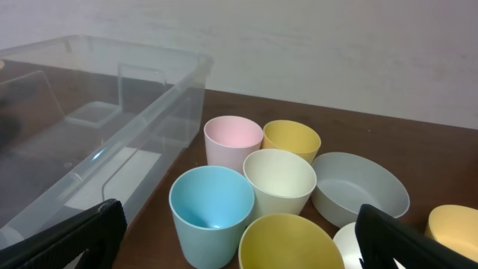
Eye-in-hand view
[INFO] the light blue cup at pixel (x=211, y=208) lateral position vs fingertips: 2.9 cm to the left.
[INFO] finger-to-container at pixel (x=112, y=142) gap: 13.3 cm.
[INFO] the light blue cup at pixel (x=211, y=208) depth along approach from the gripper tips: 14.3 cm.
